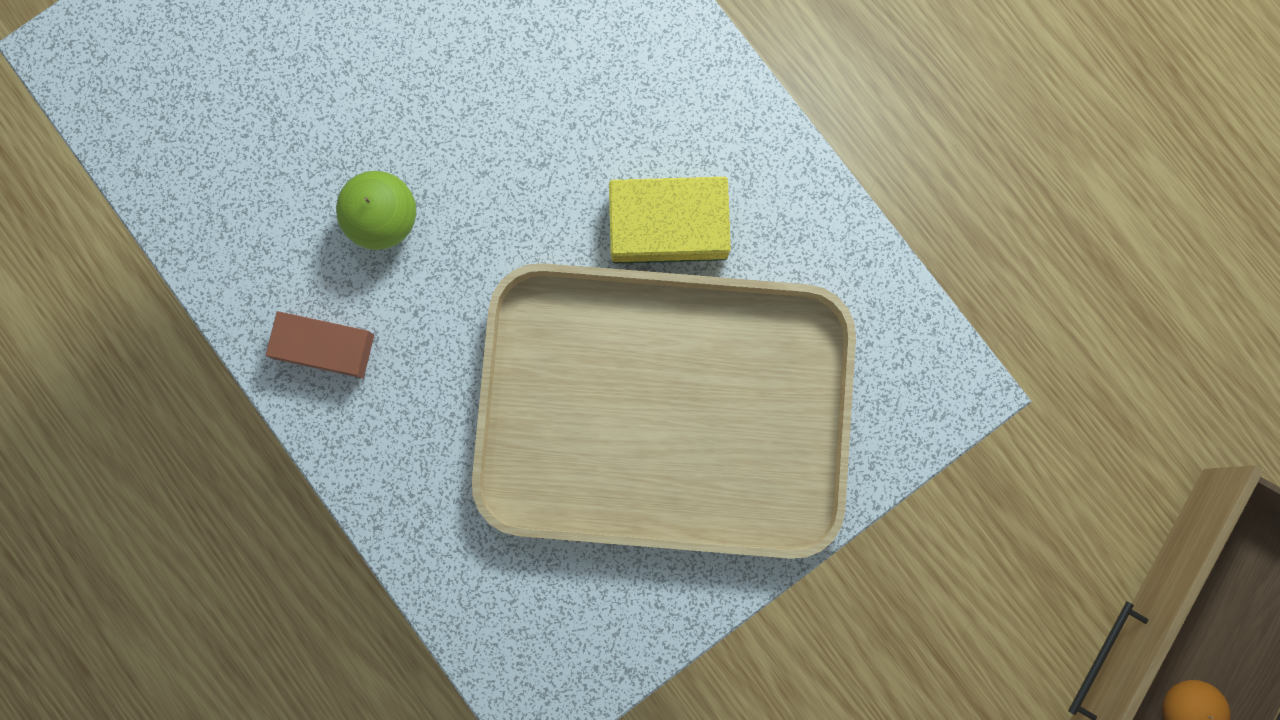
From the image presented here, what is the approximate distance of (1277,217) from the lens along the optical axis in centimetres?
181.6

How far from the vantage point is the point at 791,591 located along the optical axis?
175.6 centimetres

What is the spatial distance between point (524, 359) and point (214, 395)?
89.6 centimetres

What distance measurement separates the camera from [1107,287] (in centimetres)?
180.5

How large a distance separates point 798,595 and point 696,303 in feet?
2.66

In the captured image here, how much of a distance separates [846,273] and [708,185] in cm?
14.1

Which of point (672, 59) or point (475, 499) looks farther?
point (672, 59)

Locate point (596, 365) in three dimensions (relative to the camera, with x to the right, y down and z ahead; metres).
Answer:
(-0.036, 0.005, 1.053)

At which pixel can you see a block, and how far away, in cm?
[320, 344], 103.2 cm

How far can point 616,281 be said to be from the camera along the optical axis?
1.06 meters

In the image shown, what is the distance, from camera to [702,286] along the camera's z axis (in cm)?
105.1

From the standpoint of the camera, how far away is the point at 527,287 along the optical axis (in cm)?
106.1

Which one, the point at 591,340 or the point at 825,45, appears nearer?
the point at 591,340

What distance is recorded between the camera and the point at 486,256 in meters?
1.07

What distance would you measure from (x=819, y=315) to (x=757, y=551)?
0.673 feet

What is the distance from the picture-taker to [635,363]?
1.05 m

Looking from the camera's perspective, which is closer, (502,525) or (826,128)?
(502,525)

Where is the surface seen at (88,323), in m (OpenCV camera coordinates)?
(-0.791, -0.052, 1.802)
